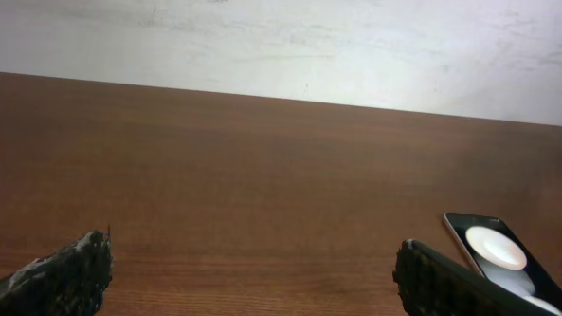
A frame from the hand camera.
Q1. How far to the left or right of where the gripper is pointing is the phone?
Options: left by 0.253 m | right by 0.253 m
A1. right by 0.253 m

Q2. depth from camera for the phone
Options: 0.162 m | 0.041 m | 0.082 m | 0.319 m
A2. 0.319 m

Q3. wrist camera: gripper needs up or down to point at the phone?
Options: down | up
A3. down

